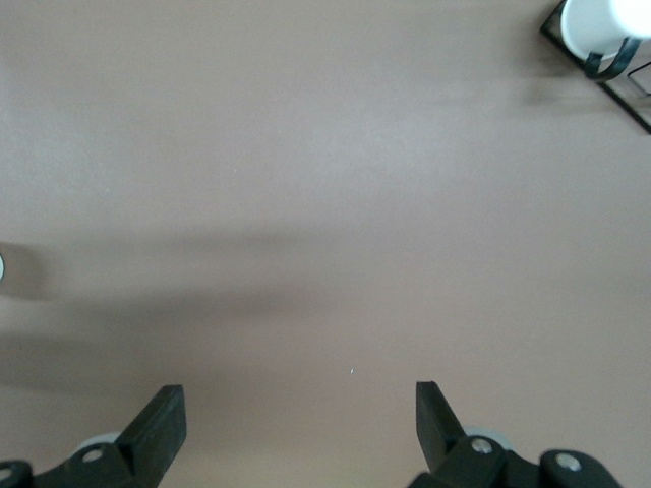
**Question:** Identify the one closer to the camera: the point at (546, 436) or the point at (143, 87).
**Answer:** point at (143, 87)

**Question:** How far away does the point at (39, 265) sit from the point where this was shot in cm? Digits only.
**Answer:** 55.9

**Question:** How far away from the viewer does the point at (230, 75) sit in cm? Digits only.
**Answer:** 52.4

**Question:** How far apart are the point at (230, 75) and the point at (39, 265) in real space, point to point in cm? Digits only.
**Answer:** 38.4

